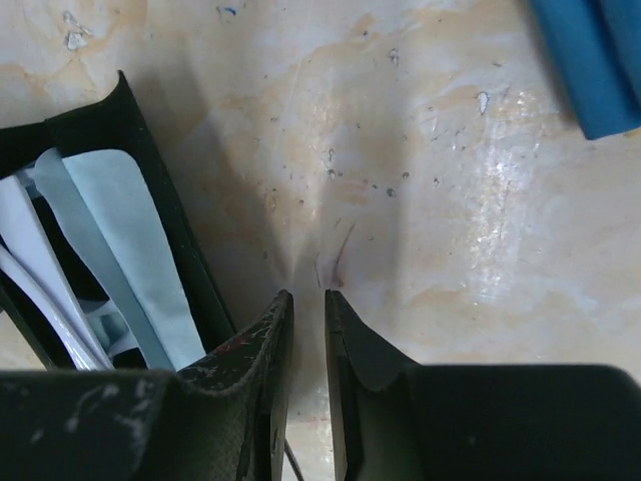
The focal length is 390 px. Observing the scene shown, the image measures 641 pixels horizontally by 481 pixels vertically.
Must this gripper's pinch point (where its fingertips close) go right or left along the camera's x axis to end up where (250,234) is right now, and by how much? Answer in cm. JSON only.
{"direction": "left", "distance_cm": 2.3}

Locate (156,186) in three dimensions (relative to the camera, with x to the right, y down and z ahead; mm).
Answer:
(-60, -21, 144)

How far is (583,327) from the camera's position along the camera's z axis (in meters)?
0.139

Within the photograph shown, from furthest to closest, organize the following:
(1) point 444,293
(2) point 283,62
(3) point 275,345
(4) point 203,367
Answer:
(1) point 444,293, (2) point 283,62, (3) point 275,345, (4) point 203,367

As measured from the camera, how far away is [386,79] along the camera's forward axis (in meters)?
0.121

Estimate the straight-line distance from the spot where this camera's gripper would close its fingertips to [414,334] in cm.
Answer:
4.4

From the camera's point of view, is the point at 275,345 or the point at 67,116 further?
the point at 67,116

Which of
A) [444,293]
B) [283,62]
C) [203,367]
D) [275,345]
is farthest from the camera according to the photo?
[444,293]

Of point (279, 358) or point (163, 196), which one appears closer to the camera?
point (279, 358)

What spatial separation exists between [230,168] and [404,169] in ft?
0.203

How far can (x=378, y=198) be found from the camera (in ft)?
0.447

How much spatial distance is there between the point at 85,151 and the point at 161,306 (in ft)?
0.213

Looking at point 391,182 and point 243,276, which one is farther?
point 243,276

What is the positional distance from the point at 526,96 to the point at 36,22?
0.165m

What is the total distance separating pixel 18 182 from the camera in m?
0.140

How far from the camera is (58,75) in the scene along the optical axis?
0.466 ft

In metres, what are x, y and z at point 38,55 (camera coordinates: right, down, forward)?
(-0.102, -0.068, 0.141)

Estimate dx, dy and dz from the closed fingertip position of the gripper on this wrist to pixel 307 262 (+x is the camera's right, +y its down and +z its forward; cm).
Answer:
(-0.1, -1.3, 0.2)

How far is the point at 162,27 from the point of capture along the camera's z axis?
5.04 inches

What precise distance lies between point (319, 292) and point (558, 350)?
92mm

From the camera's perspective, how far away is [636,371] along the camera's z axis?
0.465 ft

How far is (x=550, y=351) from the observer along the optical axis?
5.73 inches

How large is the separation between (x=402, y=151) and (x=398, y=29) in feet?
0.118

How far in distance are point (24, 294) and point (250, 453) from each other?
141mm

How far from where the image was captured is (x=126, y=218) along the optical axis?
14.9 centimetres

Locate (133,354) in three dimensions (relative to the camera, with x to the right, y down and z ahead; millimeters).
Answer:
(-81, 48, 169)

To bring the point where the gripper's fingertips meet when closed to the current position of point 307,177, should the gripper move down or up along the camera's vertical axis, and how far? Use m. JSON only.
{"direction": "up", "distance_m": 0.043}
